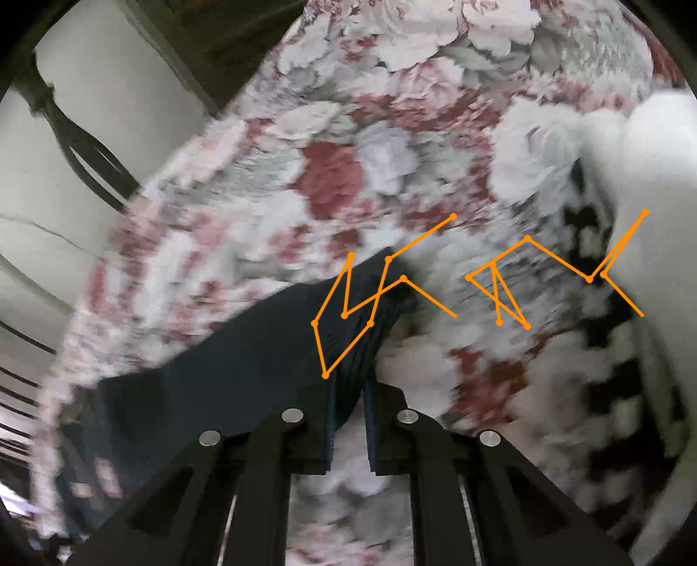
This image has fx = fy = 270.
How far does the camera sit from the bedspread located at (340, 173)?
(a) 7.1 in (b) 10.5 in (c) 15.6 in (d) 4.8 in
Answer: (a) 7.1 in
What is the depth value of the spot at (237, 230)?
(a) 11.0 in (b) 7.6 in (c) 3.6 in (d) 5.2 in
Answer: (b) 7.6 in
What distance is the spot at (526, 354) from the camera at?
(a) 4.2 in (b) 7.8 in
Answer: (a) 4.2 in
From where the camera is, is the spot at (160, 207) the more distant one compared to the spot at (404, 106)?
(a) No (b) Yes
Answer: (b) Yes
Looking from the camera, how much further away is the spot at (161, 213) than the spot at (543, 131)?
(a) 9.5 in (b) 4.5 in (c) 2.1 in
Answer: (b) 4.5 in
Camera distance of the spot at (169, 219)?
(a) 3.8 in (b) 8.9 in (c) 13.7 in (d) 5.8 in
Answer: (b) 8.9 in
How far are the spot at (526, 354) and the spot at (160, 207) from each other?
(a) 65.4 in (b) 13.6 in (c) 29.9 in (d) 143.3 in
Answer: (b) 13.6 in
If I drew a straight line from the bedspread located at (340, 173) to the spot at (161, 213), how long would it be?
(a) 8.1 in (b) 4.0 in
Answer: (a) 8.1 in
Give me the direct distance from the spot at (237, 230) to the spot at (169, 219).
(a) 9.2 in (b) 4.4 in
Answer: (b) 4.4 in
